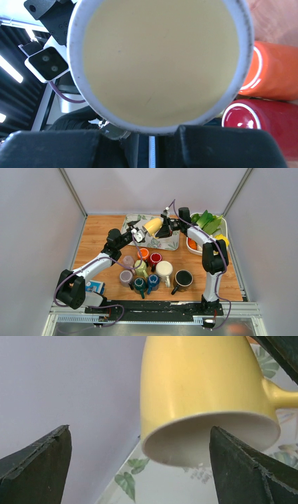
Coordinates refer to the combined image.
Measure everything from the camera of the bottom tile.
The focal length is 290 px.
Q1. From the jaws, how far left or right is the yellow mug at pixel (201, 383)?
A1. 3 centimetres right

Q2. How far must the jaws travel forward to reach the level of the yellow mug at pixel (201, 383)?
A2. 2 centimetres

